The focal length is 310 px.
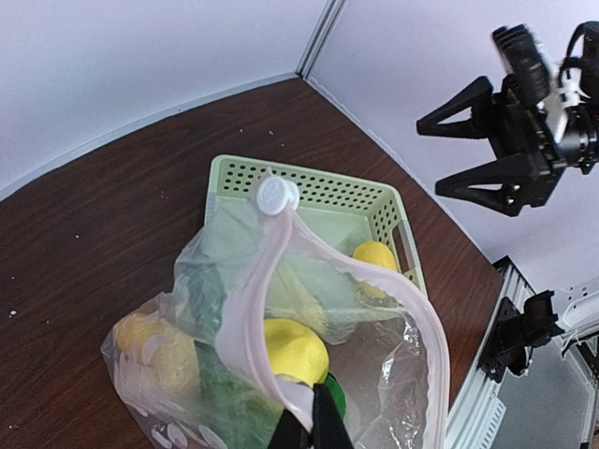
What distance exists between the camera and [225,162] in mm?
405

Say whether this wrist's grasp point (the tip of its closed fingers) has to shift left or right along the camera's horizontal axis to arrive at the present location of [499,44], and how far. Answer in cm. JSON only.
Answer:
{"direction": "right", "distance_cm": 11.7}

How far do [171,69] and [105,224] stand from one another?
288 mm

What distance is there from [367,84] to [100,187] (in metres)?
0.603

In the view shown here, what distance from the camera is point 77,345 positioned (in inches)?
11.37

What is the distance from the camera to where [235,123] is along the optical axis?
56.0cm

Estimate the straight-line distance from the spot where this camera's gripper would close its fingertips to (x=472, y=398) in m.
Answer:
0.507

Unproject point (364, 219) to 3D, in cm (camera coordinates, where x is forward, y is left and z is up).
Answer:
(55.0, -10.1, 2.6)

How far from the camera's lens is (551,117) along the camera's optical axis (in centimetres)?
18.6

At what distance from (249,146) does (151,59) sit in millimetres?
233

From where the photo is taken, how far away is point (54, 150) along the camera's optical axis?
380 millimetres

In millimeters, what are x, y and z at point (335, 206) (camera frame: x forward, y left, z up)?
(522, -47, 47)

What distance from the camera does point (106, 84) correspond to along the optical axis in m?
0.380

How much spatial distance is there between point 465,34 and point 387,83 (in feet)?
0.716

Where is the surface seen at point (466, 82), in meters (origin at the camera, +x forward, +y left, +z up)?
(0.533, -0.322, 0.307)

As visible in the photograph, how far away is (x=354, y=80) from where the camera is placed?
0.695m

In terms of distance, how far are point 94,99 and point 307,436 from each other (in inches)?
20.66

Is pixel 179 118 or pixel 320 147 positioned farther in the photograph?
pixel 320 147

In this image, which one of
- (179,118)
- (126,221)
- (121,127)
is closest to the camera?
(126,221)

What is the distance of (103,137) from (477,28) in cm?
71.3

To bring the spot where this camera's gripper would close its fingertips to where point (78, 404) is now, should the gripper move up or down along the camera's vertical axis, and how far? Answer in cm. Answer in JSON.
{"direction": "down", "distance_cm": 14.1}

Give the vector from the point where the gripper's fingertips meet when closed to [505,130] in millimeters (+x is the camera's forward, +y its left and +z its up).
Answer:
(126, -165, 140)

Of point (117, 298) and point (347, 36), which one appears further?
point (347, 36)

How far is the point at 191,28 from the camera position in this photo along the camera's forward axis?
421mm

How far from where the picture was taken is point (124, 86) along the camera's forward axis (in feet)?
1.351

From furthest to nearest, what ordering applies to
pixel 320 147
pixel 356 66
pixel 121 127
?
pixel 356 66 > pixel 320 147 > pixel 121 127

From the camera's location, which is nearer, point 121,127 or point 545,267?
point 121,127
